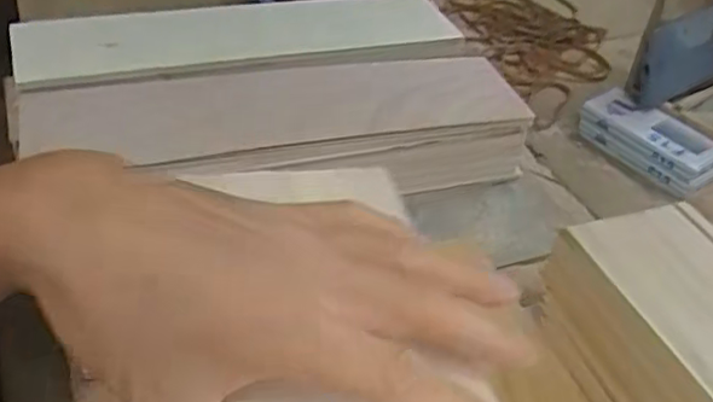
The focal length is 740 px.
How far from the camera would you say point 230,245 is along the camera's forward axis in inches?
8.66

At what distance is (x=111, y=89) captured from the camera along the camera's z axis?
574 millimetres

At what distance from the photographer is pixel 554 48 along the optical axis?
2.756 ft

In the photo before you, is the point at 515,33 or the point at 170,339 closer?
the point at 170,339

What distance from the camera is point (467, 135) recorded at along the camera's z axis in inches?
23.09

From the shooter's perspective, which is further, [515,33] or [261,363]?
[515,33]

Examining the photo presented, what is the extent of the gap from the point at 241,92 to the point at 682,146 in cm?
40.1

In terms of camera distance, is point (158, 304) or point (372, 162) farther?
point (372, 162)

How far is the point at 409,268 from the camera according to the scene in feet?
0.83

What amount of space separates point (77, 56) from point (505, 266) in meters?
0.39

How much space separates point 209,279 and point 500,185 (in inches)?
19.03

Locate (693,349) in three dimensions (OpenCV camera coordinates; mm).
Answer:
(178, 78, 398)

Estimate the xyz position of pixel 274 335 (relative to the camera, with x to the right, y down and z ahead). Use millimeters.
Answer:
(-24, 39, 217)

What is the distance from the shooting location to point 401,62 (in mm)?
634

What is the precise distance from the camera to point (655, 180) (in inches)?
26.81

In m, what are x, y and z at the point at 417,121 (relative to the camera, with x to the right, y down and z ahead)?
(0.045, -0.059, 0.551)

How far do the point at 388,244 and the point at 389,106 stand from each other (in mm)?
336

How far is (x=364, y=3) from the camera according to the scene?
28.31 inches

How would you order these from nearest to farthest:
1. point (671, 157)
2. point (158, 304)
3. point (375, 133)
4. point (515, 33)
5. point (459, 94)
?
point (158, 304) < point (375, 133) < point (459, 94) < point (671, 157) < point (515, 33)

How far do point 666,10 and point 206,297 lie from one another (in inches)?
25.16

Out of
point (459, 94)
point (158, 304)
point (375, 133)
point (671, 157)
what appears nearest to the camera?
point (158, 304)

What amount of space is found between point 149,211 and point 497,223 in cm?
44.4

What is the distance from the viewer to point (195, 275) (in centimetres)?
20.9
